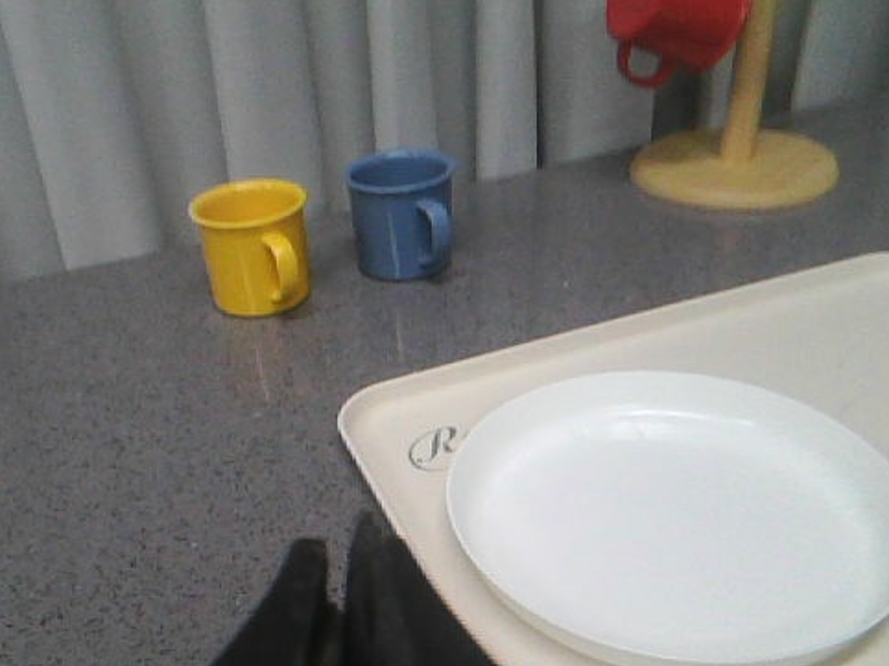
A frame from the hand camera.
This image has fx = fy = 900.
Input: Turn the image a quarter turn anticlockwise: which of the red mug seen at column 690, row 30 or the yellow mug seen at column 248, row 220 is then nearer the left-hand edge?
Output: the red mug
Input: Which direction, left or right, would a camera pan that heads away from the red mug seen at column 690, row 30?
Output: left
